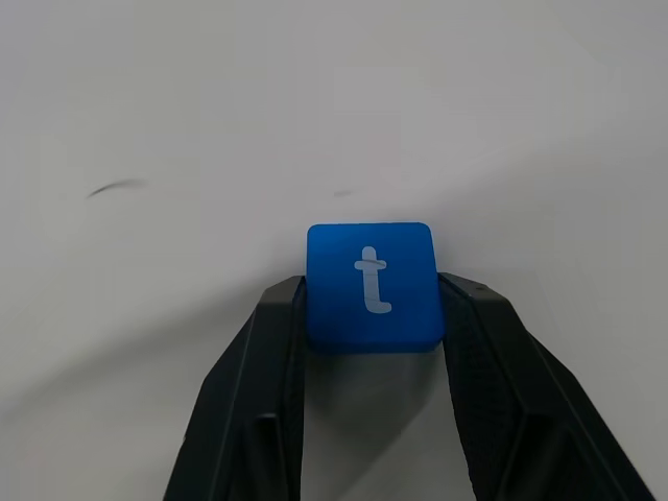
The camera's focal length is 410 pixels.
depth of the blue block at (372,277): 0.095 m
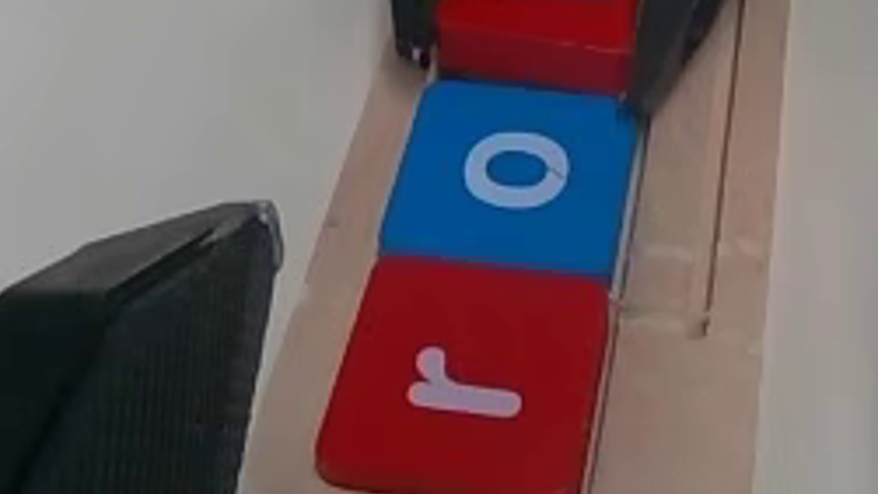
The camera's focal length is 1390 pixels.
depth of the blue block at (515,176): 0.186 m
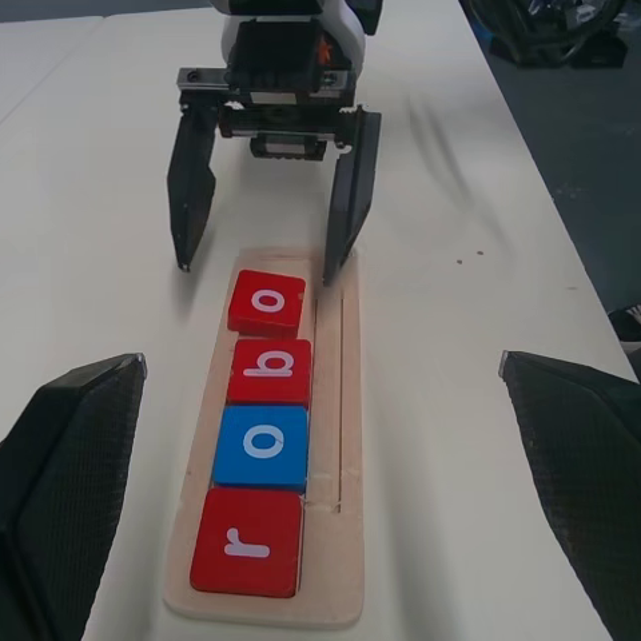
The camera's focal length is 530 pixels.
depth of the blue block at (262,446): 0.180 m
